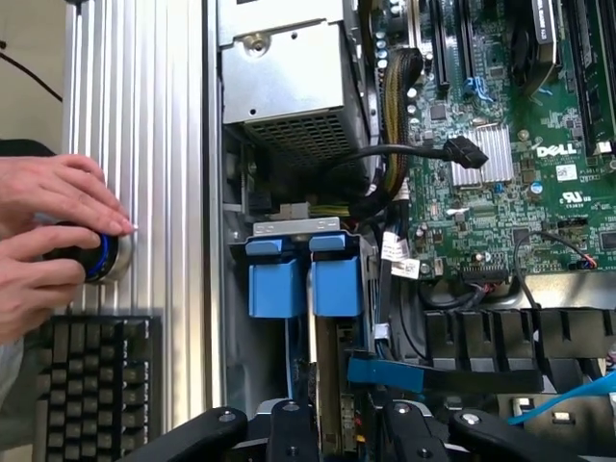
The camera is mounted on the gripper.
**The keyboard located at (92, 385) is less than 7.9 inches from camera, true? Write 1 for yes and 0 for no.**
0

**The disk located at (327, 376) is less than 4.1 inches from camera, true? Write 1 for yes and 0 for no.**
0

**The knob located at (101, 255) is less than 10 inches from camera, true? Write 1 for yes and 0 for no.**
0

**Point (81, 14) is less than 8 inches from camera, true? Write 1 for yes and 0 for no.**
0

